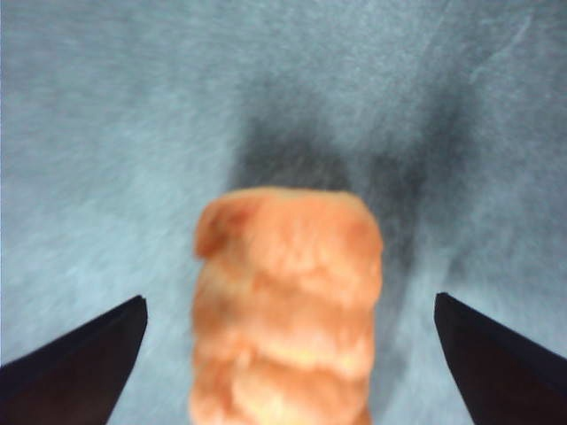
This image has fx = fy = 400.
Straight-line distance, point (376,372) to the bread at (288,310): 0.071 metres.
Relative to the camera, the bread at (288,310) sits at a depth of 0.100 metres.
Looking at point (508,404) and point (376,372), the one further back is point (376,372).
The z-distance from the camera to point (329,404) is 0.100 metres.
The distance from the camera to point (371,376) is 0.152 metres.
